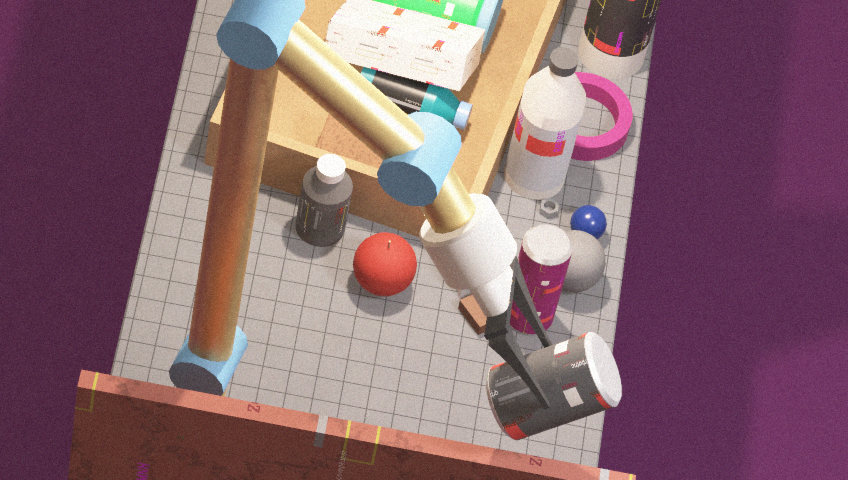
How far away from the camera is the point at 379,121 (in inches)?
129.22

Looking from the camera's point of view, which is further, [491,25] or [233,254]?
[491,25]

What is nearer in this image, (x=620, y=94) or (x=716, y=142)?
(x=620, y=94)

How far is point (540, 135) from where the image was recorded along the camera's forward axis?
394.8 cm

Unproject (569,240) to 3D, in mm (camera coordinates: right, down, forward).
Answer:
(152, 1, 3840)

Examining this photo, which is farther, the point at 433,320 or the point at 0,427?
the point at 0,427

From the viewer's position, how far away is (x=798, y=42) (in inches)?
205.85

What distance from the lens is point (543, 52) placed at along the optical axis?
13.560 feet

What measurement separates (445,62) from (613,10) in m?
0.21

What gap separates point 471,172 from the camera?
4.04 metres

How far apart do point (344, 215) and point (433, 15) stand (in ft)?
0.94

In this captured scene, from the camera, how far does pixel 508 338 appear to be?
337.0 centimetres

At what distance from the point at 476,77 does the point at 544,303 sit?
1.171 feet

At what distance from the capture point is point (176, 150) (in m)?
4.01

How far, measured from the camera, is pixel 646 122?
5104mm

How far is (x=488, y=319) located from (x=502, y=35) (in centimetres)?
83.5

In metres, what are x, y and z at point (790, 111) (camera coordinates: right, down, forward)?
(0.512, -0.180, 5.150)

